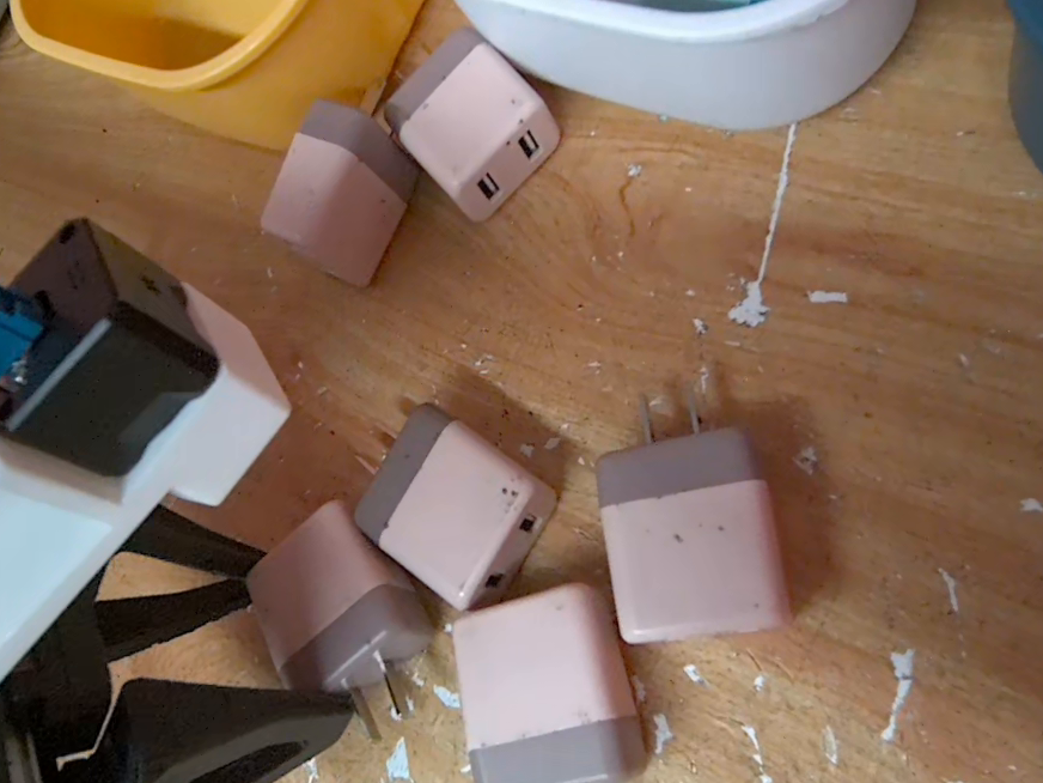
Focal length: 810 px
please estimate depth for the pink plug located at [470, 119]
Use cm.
approximately 26.0 cm
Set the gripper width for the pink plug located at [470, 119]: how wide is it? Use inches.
approximately 2.0 in
